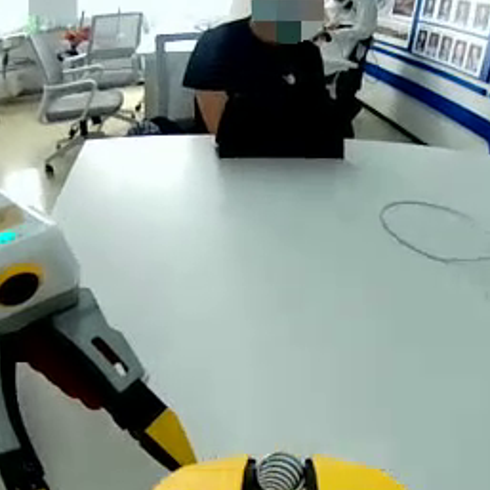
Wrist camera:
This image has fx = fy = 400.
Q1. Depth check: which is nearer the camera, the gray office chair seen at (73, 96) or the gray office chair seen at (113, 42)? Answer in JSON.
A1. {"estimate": "gray office chair seen at (73, 96)"}

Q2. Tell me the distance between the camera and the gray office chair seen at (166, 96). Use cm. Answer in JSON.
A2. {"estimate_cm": 125.2}

